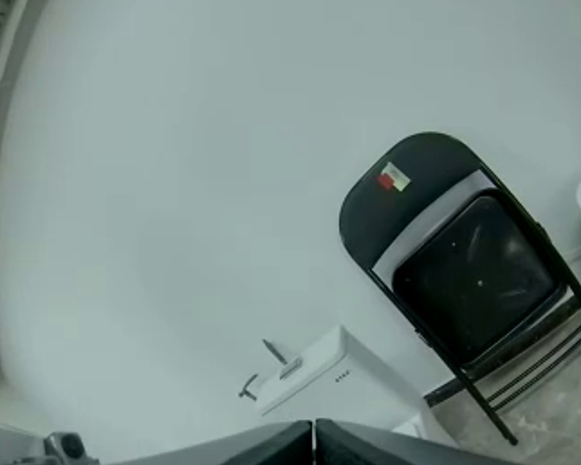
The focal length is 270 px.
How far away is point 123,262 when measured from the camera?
3.551 feet

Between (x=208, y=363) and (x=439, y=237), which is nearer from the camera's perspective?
(x=439, y=237)

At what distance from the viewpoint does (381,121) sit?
0.77 metres

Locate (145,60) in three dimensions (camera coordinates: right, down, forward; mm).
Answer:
(-513, -631, 874)

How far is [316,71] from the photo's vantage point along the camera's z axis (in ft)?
2.55

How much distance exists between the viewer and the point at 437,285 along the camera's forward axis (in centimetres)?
69.7

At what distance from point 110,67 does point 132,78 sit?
0.13m

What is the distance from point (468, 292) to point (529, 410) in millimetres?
538

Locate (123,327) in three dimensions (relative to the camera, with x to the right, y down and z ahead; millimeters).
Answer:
(-828, 430, 1171)

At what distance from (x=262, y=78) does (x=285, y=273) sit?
2.087ft

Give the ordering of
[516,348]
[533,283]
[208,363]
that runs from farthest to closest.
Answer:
[208,363]
[516,348]
[533,283]

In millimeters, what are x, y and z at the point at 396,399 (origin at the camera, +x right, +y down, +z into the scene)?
(286, 442, 607)

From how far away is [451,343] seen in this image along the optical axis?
2.246 feet

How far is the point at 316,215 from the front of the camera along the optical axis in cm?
87.8

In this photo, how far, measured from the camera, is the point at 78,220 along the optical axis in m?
1.09

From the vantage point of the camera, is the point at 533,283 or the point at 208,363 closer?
the point at 533,283

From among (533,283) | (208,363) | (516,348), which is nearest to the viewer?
(533,283)

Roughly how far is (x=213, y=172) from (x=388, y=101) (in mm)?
589

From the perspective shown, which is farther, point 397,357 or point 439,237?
point 397,357

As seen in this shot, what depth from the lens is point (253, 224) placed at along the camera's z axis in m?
0.93

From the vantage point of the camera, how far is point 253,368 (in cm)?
106.1

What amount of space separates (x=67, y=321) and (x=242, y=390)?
1096 mm

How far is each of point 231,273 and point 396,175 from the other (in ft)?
2.12
